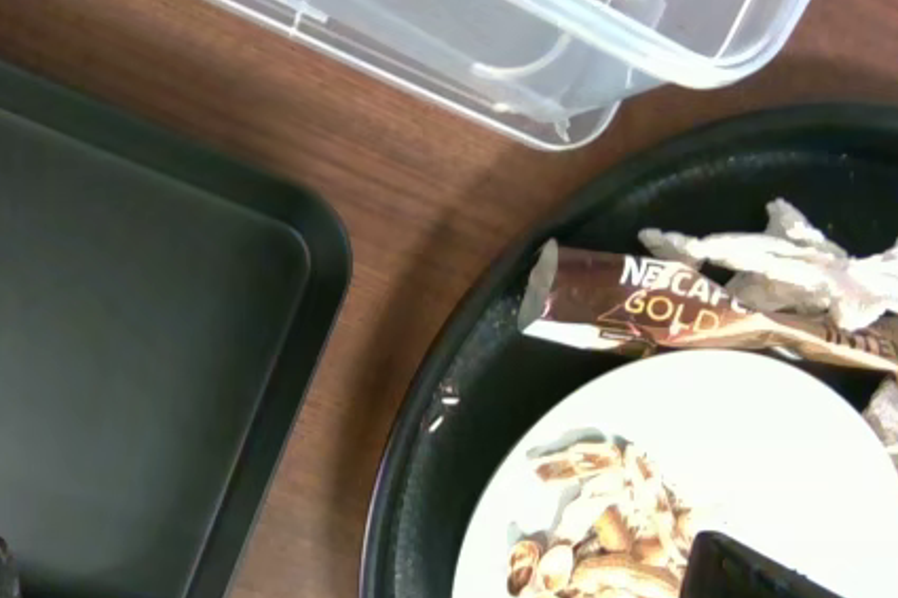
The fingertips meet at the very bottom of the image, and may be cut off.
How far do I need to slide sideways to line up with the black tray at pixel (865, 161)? 20.8cm to the right
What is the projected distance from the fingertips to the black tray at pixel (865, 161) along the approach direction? 20.9cm
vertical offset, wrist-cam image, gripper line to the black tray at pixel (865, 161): 1.2cm up
